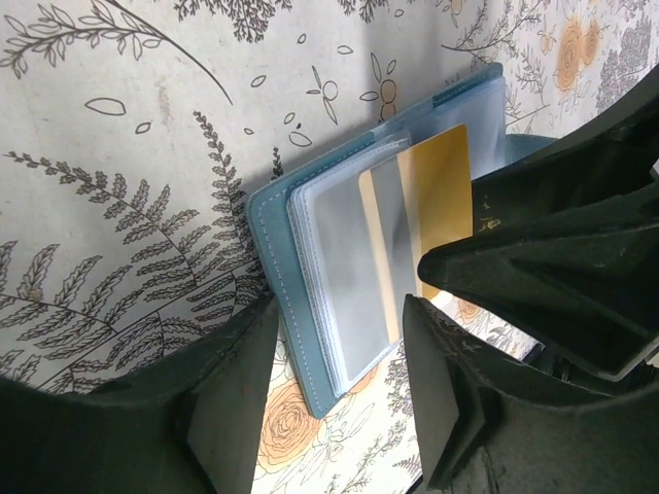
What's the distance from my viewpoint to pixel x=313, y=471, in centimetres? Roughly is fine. around 19 cm
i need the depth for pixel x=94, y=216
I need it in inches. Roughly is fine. around 4 in
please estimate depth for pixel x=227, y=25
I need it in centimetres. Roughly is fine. around 12 cm
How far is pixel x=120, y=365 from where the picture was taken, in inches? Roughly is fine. around 5 in
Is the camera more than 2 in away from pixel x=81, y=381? yes
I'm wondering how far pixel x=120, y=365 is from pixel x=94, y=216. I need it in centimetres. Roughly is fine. around 4 cm
